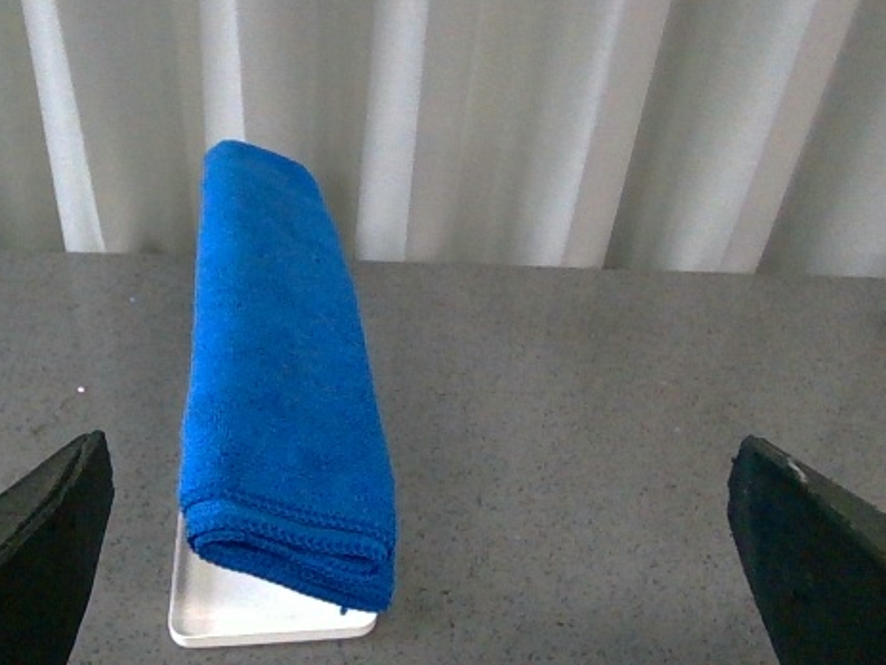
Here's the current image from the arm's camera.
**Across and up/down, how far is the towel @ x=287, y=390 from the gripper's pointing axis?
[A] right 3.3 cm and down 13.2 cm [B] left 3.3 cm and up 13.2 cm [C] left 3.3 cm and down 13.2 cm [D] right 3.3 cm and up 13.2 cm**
C

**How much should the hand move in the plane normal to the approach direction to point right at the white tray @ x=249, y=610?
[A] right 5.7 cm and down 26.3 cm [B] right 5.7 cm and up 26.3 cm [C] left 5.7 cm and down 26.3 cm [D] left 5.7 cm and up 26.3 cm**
C

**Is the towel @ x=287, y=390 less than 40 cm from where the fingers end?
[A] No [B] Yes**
B

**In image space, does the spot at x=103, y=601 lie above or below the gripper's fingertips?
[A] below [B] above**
A

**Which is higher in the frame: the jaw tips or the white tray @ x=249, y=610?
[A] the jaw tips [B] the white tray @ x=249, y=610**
A

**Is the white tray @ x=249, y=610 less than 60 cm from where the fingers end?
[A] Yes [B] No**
A

